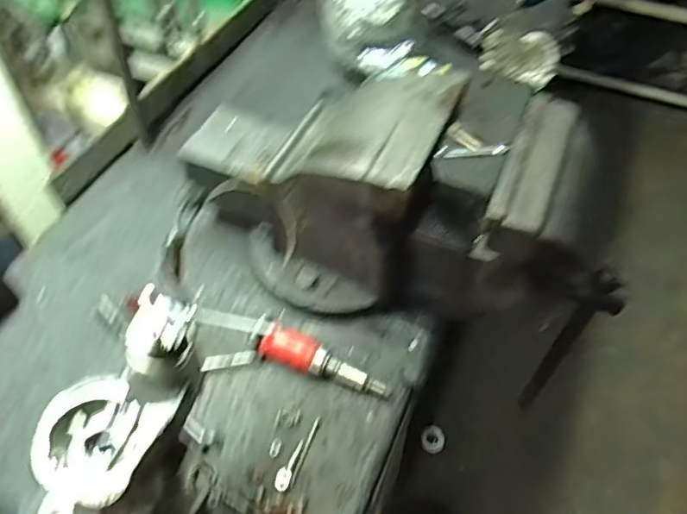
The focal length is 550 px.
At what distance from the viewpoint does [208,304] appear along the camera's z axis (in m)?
0.754

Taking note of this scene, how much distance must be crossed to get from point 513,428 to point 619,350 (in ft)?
1.651

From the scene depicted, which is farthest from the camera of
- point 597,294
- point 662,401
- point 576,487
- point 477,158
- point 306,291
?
point 662,401

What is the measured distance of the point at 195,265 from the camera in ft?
2.604

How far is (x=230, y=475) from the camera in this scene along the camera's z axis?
2.046 feet

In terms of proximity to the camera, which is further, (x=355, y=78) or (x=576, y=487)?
(x=576, y=487)

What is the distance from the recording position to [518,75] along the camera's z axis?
1127 mm

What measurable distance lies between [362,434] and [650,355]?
4.656 ft

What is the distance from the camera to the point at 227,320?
28.16 inches

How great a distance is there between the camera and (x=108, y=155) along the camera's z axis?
2.944ft

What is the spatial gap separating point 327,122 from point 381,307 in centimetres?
24.9

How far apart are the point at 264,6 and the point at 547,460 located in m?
1.356

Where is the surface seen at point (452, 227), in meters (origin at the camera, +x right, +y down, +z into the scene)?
(0.129, -0.035, 0.652)

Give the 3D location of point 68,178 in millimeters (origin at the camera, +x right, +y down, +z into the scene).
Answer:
(-434, -123, 868)

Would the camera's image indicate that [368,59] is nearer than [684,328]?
Yes

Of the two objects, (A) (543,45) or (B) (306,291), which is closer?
(B) (306,291)

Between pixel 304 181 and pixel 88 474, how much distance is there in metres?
0.351

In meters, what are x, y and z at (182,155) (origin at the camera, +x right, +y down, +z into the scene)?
(-0.215, -0.135, 0.735)

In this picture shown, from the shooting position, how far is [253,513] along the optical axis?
603mm

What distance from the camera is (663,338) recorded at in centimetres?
173.2

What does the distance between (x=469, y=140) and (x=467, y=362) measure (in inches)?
31.48

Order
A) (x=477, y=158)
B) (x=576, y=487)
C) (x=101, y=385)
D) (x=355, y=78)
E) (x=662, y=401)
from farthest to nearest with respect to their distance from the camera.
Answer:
(x=662, y=401) → (x=576, y=487) → (x=355, y=78) → (x=477, y=158) → (x=101, y=385)

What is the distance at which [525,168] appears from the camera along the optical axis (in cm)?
54.1
